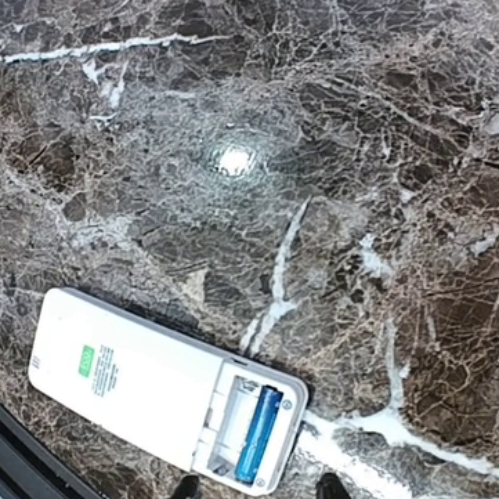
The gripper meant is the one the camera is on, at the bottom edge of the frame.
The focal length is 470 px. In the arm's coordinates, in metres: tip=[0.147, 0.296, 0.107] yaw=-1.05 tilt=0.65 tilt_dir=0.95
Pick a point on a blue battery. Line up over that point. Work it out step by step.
Blue battery: pixel (271, 398)
Where the gripper would land: (332, 411)
Offset right in the image ~ -0.022 m
Offset up in the image ~ 0.007 m
Image right, in the arm's axes = (cos(yaw), sin(yaw)) = (cos(-1.05), sin(-1.05)) = (0.498, -0.867)
Image up, in the arm's axes = (-sin(yaw), cos(yaw)) = (0.867, 0.498)
Move = offset right * image right + offset up * image up = -0.022 * (0.498, -0.867) + 0.007 * (0.867, 0.498) = (-0.005, 0.023) m
New position = tip + move = (0.147, 0.296) + (-0.005, 0.023) = (0.142, 0.319) m
Distance to move = sqrt((-0.005)**2 + 0.023**2) = 0.024 m
Lined up already (within 0.02 m)? 0.024 >= 0.02, so no
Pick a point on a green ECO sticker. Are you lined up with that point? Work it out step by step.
Green ECO sticker: pixel (86, 360)
Where the gripper would land: (332, 411)
Offset right in the image ~ -0.111 m
Offset up in the image ~ 0.020 m
Image right, in the arm's axes = (cos(yaw), sin(yaw)) = (cos(-1.05), sin(-1.05)) = (0.498, -0.867)
Image up, in the arm's axes = (-sin(yaw), cos(yaw)) = (0.867, 0.498)
Move = offset right * image right + offset up * image up = -0.111 * (0.498, -0.867) + 0.020 * (0.867, 0.498) = (-0.038, 0.106) m
New position = tip + move = (0.147, 0.296) + (-0.038, 0.106) = (0.109, 0.402) m
Distance to move = sqrt((-0.038)**2 + 0.106**2) = 0.113 m
Lined up (within 0.02 m)? 0.113 >= 0.02, so no
